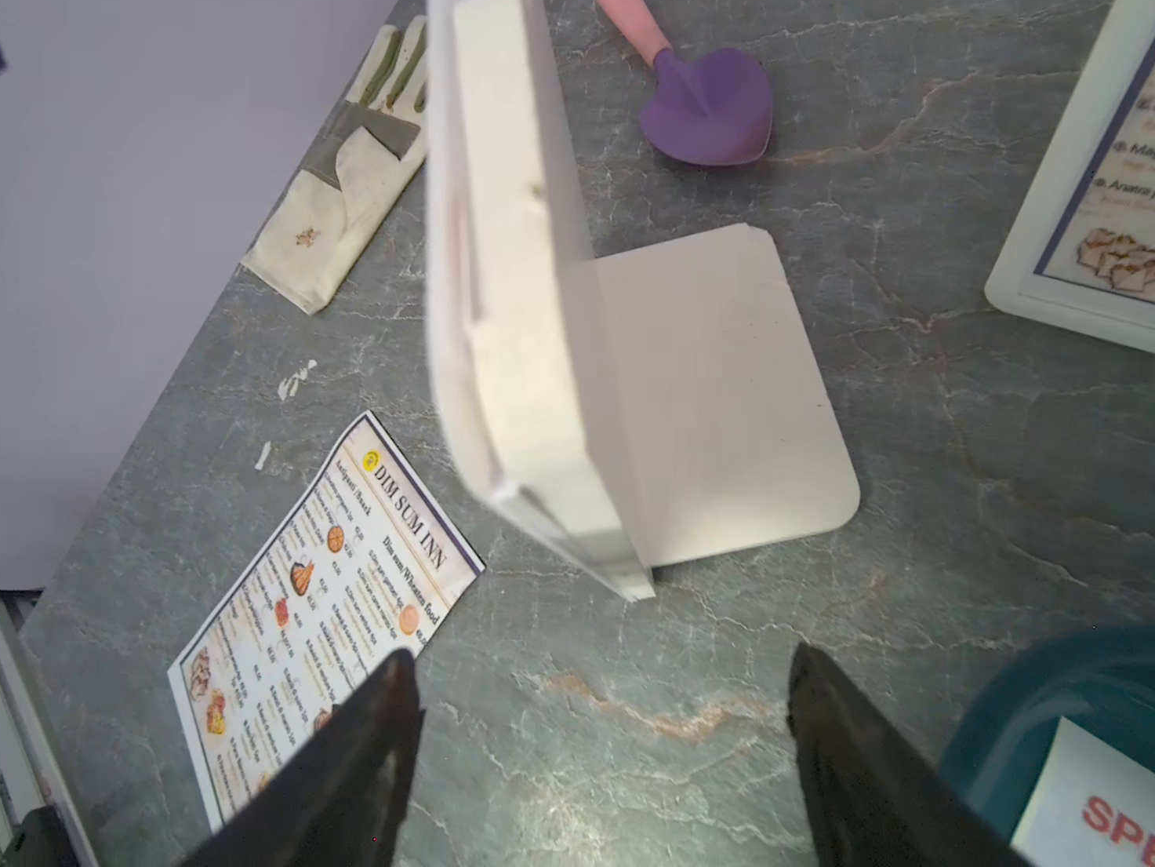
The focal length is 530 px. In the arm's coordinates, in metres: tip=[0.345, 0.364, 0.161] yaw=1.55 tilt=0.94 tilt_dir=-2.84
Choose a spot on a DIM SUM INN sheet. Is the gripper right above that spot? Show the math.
DIM SUM INN sheet: at (364, 567)
Where the gripper would land: (740, 653)
Gap right in the image ≈ -0.212 m
Gap up in the image ≈ 0.037 m
Image right, in the arm's axes = (cos(yaw), sin(yaw)) = (cos(1.55), sin(1.55)) = (0.021, 1.000)
Image up, in the arm's axes = (-sin(yaw), cos(yaw)) = (-1.000, 0.021)
Move = gap right × image right + gap up × image up = -0.212 × (0.021, 1.000) + 0.037 × (-1.000, 0.021) = (-0.041, -0.211) m
Target = tip + move = (0.345, 0.364) + (-0.041, -0.211) = (0.304, 0.153) m
Length of the move = √((-0.041)² + (-0.211)²) = 0.215 m
Lined up (within 0.02 m)? 0.215 ≥ 0.02, so no
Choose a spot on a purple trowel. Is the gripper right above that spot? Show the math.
Purple trowel: at (709, 113)
Where the gripper would land: (740, 653)
Gap right in the image ≈ 0.008 m, ignoring height (the point only appears left of the landing spot because of the viewpoint)
Gap up in the image ≈ 0.265 m
Image right, in the arm's axes = (cos(yaw), sin(yaw)) = (cos(1.55), sin(1.55)) = (0.021, 1.000)
Image up, in the arm's axes = (-sin(yaw), cos(yaw)) = (-1.000, 0.021)
Move = gap right × image right + gap up × image up = 0.008 × (0.021, 1.000) + 0.265 × (-1.000, 0.021) = (-0.265, 0.014) m
Target = tip + move = (0.345, 0.364) + (-0.265, 0.014) = (0.080, 0.378) m
Length of the move = √((-0.265)² + 0.014²) = 0.265 m
Lined up (within 0.02 m)? 0.265 ≥ 0.02, so no
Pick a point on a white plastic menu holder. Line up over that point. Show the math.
White plastic menu holder: at (714, 427)
Where the gripper would land: (740, 653)
Gap right in the image ≈ -0.003 m
Gap up in the image ≈ 0.092 m
Image right, in the arm's axes = (cos(yaw), sin(yaw)) = (cos(1.55), sin(1.55)) = (0.021, 1.000)
Image up, in the arm's axes = (-sin(yaw), cos(yaw)) = (-1.000, 0.021)
Move = gap right × image right + gap up × image up = -0.003 × (0.021, 1.000) + 0.092 × (-1.000, 0.021) = (-0.092, -0.001) m
Target = tip + move = (0.345, 0.364) + (-0.092, -0.001) = (0.253, 0.363) m
Length of the move = √((-0.092)² + (-0.001)²) = 0.092 m
Lined up before moving (within 0.02 m)? 0.092 ≥ 0.02, so no
